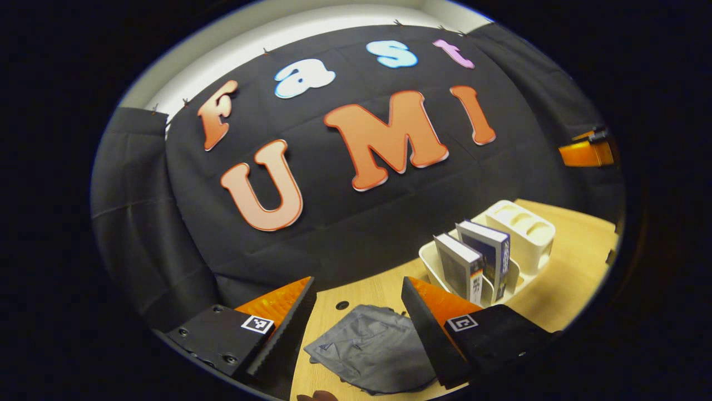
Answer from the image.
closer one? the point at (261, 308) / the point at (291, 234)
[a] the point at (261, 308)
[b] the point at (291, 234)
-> [a]
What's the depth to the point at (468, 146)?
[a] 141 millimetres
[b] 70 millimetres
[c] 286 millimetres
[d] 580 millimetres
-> [d]
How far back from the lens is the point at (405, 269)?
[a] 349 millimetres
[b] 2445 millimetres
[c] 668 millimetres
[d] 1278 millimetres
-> [c]
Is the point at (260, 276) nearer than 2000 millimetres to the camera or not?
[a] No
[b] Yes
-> [b]
